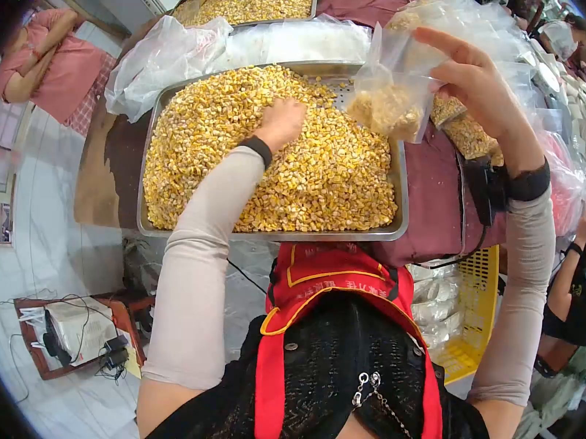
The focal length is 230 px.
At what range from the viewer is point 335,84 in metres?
0.443

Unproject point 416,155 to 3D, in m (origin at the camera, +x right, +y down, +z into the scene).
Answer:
(0.265, -0.137, 0.416)

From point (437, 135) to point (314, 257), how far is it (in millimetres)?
400

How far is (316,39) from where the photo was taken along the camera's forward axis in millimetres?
426

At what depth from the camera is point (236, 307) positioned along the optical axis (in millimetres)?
1124

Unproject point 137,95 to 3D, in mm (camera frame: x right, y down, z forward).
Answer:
(-421, -326, 424)

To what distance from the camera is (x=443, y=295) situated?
84.9 centimetres

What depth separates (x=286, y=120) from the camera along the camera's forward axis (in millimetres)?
347

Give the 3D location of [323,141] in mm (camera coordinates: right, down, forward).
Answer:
(59, -153, 416)

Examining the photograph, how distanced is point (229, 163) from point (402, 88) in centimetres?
26.1

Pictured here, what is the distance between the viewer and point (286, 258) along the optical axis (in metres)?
0.509

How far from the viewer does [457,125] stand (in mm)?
362

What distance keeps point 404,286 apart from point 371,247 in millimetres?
111

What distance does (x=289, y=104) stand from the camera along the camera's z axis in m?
0.377

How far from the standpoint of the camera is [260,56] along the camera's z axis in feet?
1.448
